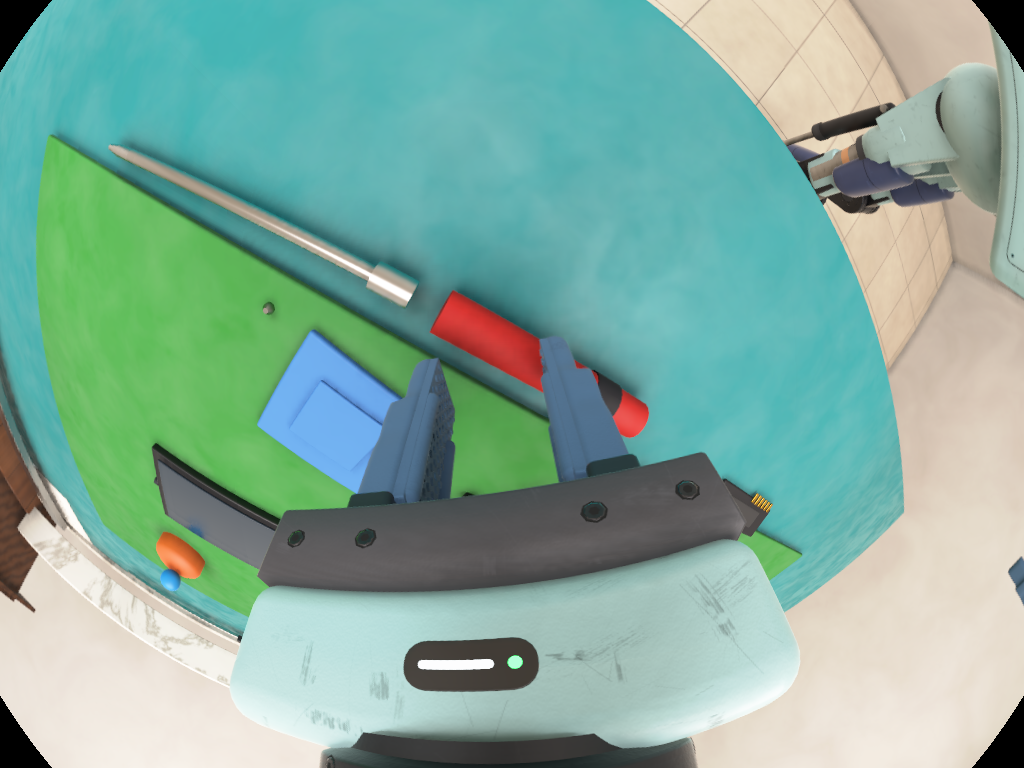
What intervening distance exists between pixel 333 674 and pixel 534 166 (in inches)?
6.82

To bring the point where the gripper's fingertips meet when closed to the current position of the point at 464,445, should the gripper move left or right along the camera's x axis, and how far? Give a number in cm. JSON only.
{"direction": "left", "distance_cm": 2.0}

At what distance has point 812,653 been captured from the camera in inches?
34.77

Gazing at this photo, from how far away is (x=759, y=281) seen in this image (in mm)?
166

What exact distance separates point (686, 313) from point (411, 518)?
17.1 cm

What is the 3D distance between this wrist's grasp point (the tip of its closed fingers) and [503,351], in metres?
0.013

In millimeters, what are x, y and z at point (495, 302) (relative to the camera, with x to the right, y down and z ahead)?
(-8, -39, 169)

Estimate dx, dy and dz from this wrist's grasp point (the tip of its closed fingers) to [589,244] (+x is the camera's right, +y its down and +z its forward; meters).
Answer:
(0.043, -0.061, 0.002)

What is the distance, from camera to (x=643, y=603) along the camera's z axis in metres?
0.042

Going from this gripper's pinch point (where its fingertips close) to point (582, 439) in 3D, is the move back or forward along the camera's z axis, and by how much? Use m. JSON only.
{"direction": "back", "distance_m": 0.064}

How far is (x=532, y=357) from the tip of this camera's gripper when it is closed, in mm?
20

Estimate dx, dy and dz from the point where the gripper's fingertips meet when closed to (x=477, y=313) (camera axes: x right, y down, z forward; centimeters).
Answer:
(-0.8, -2.7, 0.0)

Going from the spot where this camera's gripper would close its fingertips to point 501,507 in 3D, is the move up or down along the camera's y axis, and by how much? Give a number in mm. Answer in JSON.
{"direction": "down", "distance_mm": 26}

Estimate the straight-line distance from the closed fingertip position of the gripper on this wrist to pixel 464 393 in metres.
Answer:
0.037

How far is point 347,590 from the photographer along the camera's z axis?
5.4 centimetres

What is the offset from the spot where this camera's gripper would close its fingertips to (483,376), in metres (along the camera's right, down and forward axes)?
(-0.008, -0.001, 0.037)

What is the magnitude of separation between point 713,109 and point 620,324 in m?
0.124

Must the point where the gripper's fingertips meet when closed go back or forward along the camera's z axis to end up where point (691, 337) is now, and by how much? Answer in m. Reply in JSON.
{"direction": "forward", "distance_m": 0.030}

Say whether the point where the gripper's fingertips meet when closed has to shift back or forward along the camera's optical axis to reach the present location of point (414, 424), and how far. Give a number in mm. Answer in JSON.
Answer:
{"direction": "back", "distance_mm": 44}

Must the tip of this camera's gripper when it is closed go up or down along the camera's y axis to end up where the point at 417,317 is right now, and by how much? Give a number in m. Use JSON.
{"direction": "up", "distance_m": 0.029}
